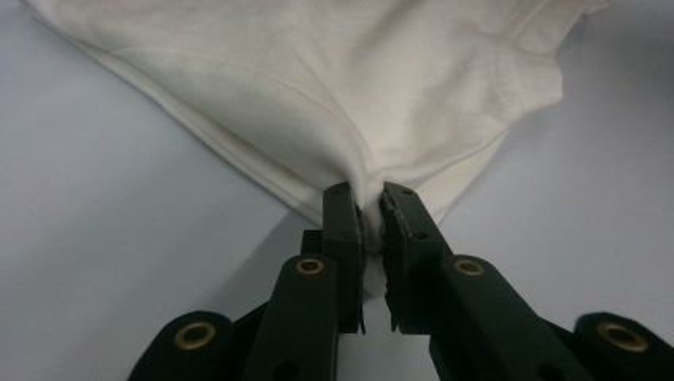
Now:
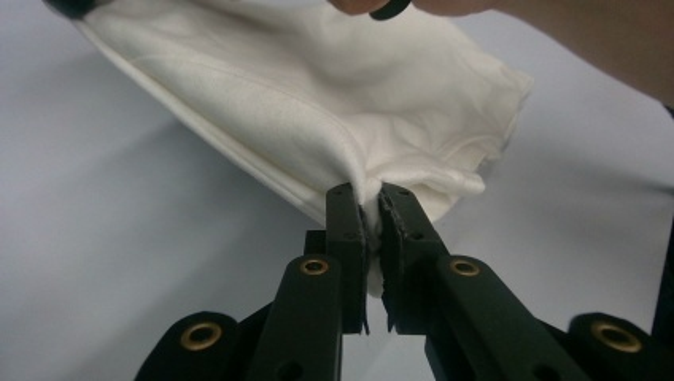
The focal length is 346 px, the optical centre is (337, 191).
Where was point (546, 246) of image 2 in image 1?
[633, 176]
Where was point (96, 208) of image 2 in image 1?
out of view
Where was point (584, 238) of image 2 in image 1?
out of view
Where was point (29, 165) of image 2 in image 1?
out of view
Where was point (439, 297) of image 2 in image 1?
on the gripper
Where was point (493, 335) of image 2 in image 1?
on the gripper
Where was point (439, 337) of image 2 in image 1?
on the gripper
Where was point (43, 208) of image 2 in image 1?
out of view
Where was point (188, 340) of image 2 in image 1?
on the gripper
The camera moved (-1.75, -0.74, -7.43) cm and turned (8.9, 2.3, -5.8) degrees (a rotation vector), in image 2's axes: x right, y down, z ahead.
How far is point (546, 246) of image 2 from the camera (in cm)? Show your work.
In image 1: (633, 176)
Lens distortion: small
Without the rotation = (633, 176) rotated by (-8.9, -2.3, 5.8) degrees = (610, 258)
Disparity in x = 610 - 546 = 64 px
Pixels from centre = 610 - 337 = 273 px
Depth = (focal length · move right - pixels from centre · move ahead) / disparity = (346 · (-1.75) - 273 · (-7.43)) / 64 = (-605.5 - (-2028.39)) / 64 = 1422.89 / 64 = 22.2 cm
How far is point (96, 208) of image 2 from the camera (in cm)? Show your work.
In image 1: out of view, so can't triangulate
Estimated depth ≈ 16.5 cm
